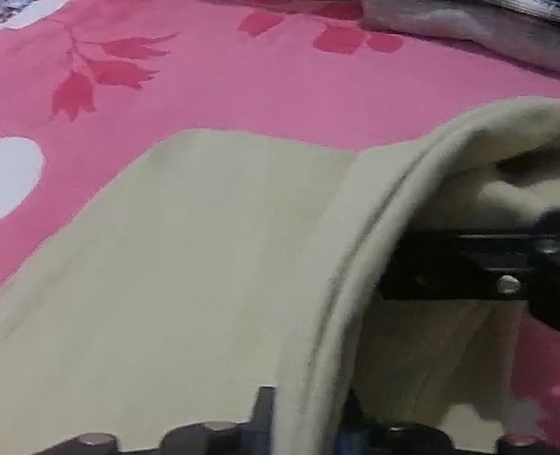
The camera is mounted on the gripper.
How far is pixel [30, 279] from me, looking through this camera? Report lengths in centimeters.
24.5 cm
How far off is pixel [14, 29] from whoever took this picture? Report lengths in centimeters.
56.4 cm
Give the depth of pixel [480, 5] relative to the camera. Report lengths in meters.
0.353 m
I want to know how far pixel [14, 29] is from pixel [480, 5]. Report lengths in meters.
0.491 m
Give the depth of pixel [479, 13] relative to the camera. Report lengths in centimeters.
35.5 cm
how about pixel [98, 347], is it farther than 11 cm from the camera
yes
